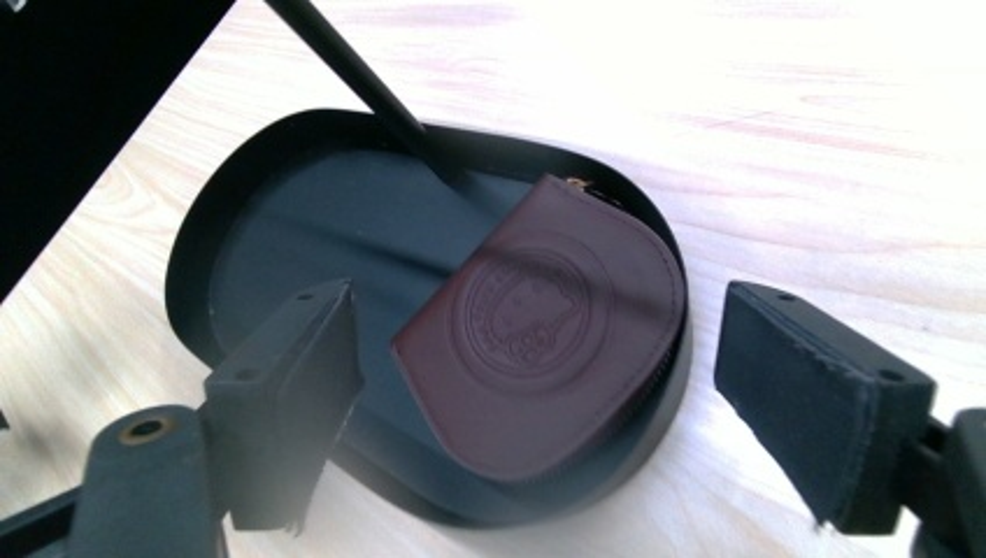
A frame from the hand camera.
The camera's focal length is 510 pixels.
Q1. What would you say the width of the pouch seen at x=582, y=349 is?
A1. 0.106 meters.

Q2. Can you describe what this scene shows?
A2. A dark brown zip wallet with an embossed emblem rests in a dark tray with rounded ends, and a thin dark rod rises from the tray. The tray sits on a pale wood-grain surface. Two dark gripper fingers reach in from the lower left and lower right.

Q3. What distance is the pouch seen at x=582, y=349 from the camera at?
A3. 0.172 meters.

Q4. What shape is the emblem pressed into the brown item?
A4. Round, like a circle

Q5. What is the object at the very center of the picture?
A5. A dark brown zip wallet

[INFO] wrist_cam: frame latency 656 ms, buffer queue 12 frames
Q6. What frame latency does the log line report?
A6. 656 ms

